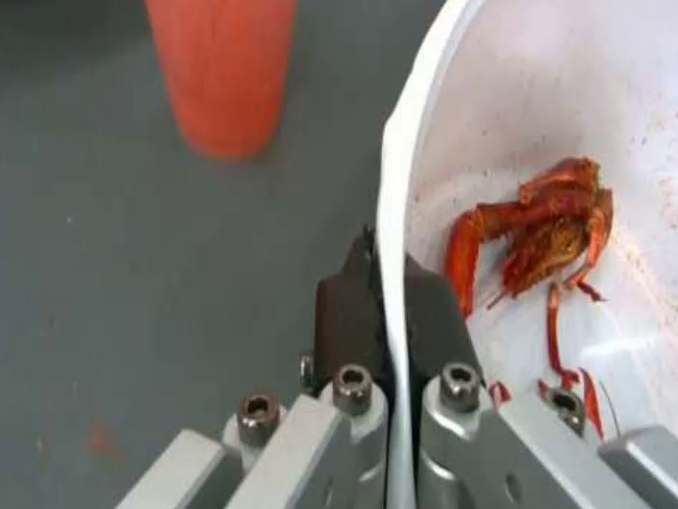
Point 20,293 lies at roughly 20.1 cm from the camera.
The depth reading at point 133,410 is 19.4 cm.
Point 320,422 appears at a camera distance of 7.8 cm.
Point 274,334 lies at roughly 21.5 cm from the camera.
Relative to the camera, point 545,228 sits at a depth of 19.6 cm.
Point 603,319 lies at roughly 20.8 cm from the camera.
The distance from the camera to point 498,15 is 15.7 cm.
